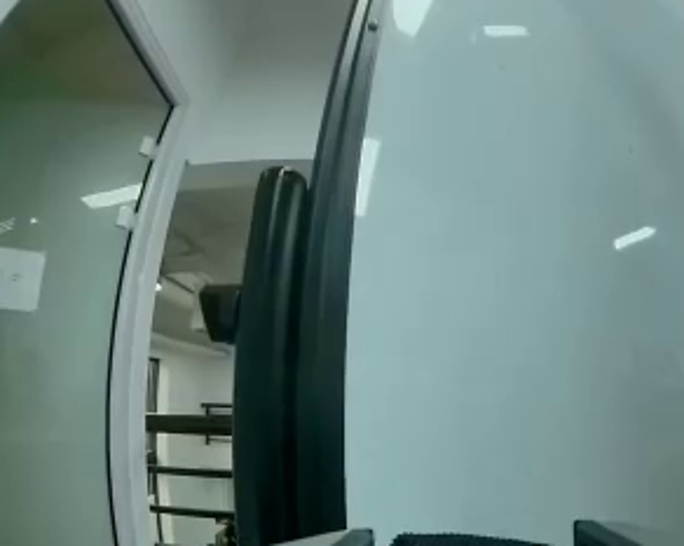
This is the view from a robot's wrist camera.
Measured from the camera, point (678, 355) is 5 inches away.
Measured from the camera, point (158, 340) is 194 inches away.
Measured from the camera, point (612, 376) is 5 inches away.
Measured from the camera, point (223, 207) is 148 inches away.
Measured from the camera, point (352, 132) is 7 inches away.
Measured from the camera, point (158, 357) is 191 inches away.
